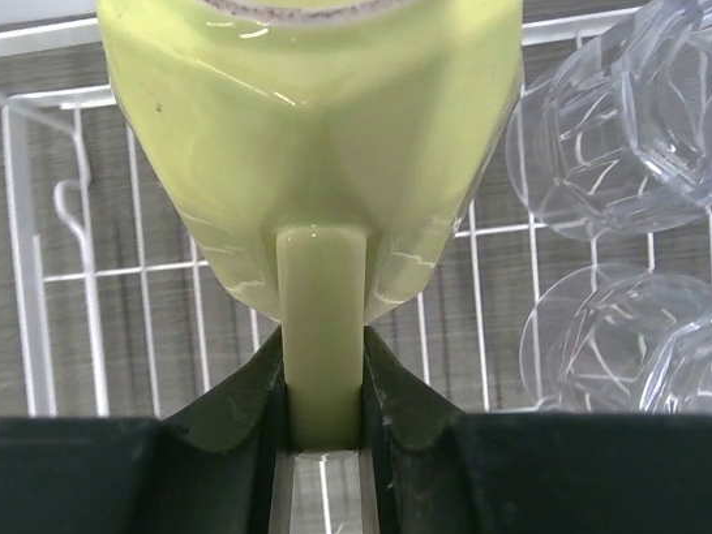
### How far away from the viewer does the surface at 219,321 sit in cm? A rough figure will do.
28

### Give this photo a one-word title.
Grasp

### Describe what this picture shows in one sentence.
A dark gripper holds a glossy yellow-green cup by its handle above a white wire rack, with two clear cups lying on the right.

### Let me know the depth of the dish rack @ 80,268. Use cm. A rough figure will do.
29

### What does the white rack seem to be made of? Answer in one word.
Metal

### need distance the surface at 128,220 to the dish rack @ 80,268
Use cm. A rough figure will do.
4

